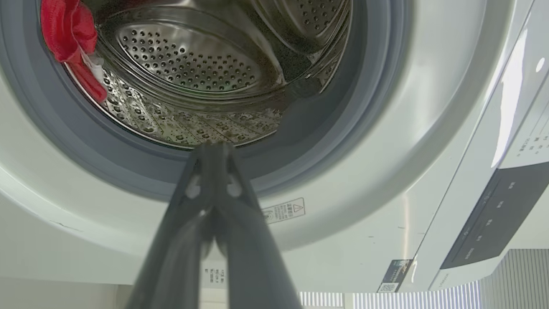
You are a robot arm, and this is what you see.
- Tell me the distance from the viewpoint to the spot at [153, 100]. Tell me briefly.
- Somewhere near 0.694 metres.
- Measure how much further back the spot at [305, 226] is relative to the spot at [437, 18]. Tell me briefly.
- Looks like 0.124 metres.
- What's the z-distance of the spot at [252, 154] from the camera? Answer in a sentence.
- It's about 0.414 metres away.
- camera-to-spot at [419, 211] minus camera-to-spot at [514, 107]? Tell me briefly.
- 0.062 metres farther.
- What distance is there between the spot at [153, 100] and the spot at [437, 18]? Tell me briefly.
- About 0.547 metres, straight-line.
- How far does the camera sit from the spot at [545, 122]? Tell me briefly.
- Looks like 0.359 metres.
